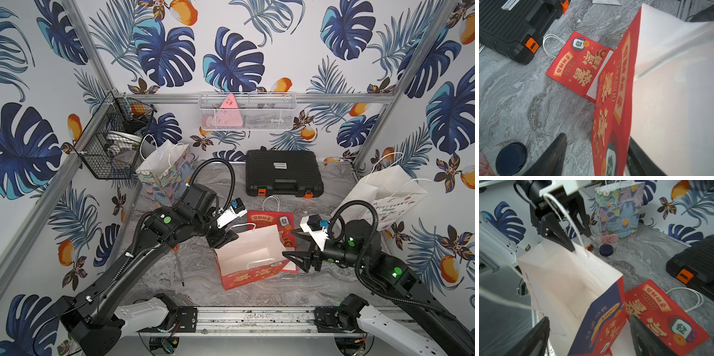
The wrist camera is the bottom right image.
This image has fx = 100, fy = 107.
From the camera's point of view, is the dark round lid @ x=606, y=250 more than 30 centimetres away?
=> yes
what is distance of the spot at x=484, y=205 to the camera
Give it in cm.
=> 44.6 centimetres
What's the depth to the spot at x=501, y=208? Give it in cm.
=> 48.3 centimetres
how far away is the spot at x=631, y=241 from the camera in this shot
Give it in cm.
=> 62.9 centimetres
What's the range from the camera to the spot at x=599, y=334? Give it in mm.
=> 173 millimetres
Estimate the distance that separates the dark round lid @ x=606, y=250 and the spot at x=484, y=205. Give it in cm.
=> 64.7 centimetres
